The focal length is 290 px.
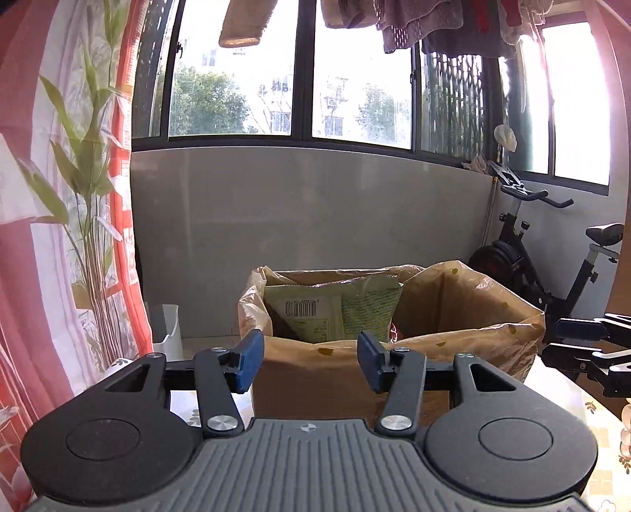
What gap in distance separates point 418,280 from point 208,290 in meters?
1.24

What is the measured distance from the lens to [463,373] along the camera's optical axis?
7.7cm

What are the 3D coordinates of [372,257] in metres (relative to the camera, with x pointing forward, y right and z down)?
(1.640, 0.356, -0.053)

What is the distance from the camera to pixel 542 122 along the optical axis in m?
1.34

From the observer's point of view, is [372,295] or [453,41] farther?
[453,41]

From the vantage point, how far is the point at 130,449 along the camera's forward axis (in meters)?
0.04

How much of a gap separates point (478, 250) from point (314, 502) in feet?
6.29

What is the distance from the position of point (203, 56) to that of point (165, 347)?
1416 mm

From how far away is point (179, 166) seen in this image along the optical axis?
1239mm

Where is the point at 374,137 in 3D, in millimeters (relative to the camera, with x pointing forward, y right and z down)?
(1597, 390, -763)

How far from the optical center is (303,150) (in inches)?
54.17

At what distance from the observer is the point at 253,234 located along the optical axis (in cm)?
142.6

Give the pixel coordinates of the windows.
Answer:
[308,79]

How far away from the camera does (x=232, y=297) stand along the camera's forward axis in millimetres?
1492

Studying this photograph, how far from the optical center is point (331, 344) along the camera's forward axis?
203mm

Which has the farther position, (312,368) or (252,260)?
(252,260)

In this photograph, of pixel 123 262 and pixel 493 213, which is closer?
pixel 123 262

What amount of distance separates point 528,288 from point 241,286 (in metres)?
1.53
